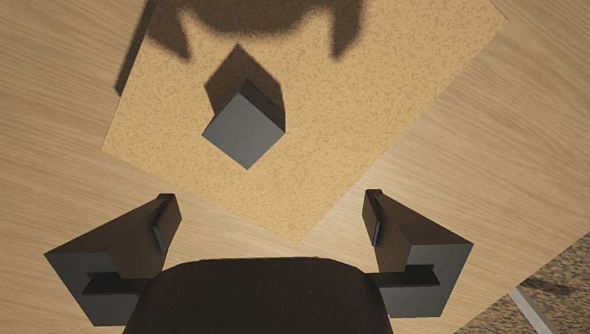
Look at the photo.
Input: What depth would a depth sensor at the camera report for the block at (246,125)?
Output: about 186 millimetres
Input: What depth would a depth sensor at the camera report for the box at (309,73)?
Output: about 208 millimetres
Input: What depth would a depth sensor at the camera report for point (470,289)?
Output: about 443 millimetres
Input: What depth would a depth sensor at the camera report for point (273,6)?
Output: about 186 millimetres
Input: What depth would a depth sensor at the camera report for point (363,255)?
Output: about 399 millimetres
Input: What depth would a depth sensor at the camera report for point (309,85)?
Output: about 213 millimetres
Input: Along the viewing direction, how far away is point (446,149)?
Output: about 317 millimetres
